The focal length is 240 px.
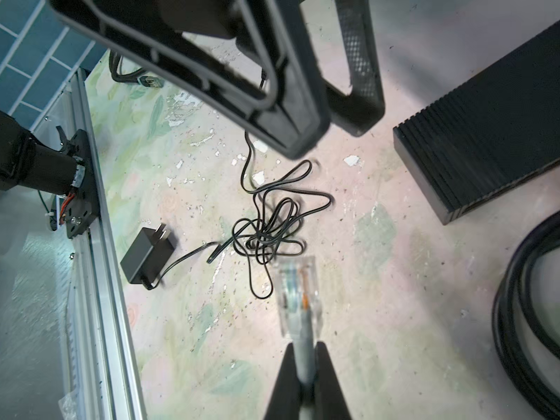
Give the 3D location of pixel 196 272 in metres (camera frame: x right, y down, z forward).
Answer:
(-0.086, 0.062, 0.259)

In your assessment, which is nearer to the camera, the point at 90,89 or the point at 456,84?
the point at 456,84

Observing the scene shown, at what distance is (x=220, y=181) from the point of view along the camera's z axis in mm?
274

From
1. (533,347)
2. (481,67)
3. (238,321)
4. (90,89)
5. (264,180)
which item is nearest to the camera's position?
(533,347)

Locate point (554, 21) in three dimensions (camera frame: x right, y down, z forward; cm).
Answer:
(18.6, -12.0, 14.7)

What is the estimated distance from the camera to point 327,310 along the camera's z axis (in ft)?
0.584

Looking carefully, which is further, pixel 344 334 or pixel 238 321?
pixel 238 321

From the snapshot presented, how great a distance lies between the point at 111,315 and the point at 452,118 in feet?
1.336

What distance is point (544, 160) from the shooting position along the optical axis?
0.372ft

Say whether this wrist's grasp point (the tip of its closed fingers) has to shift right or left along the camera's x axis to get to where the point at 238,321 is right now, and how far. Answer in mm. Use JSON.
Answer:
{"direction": "left", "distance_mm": 45}

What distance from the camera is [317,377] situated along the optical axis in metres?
0.072

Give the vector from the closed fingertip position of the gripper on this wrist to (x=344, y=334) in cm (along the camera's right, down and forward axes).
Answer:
(3.9, 3.2, 7.5)

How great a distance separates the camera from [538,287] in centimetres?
12.0

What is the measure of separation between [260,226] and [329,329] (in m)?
0.105

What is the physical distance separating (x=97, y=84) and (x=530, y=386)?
0.724m

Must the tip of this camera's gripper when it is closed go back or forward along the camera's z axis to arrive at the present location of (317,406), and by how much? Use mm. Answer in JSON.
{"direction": "back", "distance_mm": 27}

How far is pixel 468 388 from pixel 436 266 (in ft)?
0.221

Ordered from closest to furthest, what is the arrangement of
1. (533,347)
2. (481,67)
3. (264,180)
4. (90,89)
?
1. (533,347)
2. (481,67)
3. (264,180)
4. (90,89)

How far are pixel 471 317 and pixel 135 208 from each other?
38.5 centimetres

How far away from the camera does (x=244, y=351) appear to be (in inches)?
8.16

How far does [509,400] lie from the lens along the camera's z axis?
115 millimetres

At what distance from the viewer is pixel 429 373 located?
136 mm

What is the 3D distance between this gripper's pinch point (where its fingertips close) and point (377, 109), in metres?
0.092

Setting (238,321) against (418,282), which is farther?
(238,321)

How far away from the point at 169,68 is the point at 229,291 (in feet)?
0.667

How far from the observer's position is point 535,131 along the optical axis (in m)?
0.118

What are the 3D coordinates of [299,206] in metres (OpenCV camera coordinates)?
(0.019, -0.003, 0.213)
